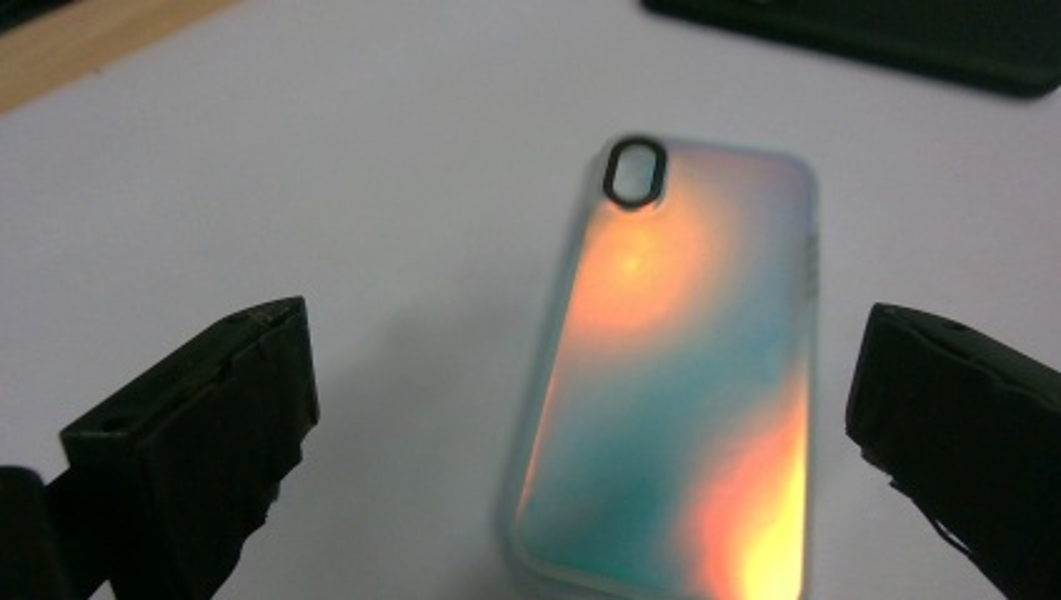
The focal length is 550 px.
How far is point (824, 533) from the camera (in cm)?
14.2
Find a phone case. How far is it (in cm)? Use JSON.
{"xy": [656, 503], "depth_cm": 14.7}
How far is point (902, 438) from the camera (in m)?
0.076
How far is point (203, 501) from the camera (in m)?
0.062
